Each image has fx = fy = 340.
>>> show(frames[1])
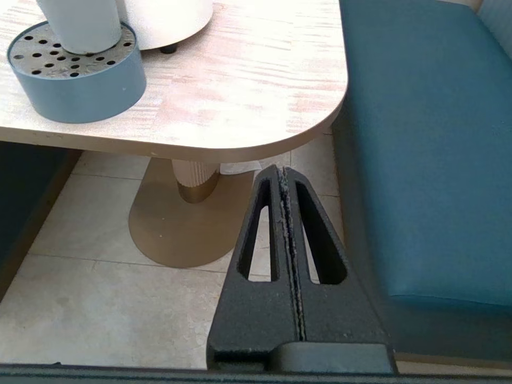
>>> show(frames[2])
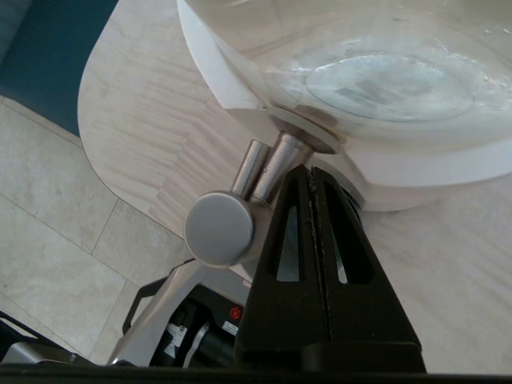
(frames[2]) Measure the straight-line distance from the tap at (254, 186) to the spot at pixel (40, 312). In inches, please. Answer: 65.8 in
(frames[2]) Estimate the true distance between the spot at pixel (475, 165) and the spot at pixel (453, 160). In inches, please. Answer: 0.3 in
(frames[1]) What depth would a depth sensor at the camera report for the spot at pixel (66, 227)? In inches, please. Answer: 43.6 in
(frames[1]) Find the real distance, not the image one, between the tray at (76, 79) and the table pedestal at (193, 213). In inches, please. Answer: 34.0 in
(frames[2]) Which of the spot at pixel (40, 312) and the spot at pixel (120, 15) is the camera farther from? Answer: the spot at pixel (40, 312)
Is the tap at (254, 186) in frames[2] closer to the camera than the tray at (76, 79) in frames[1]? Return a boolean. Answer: true
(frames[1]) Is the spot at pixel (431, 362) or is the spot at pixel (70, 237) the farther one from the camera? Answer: the spot at pixel (70, 237)
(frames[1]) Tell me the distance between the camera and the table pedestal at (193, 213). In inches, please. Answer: 44.8 in
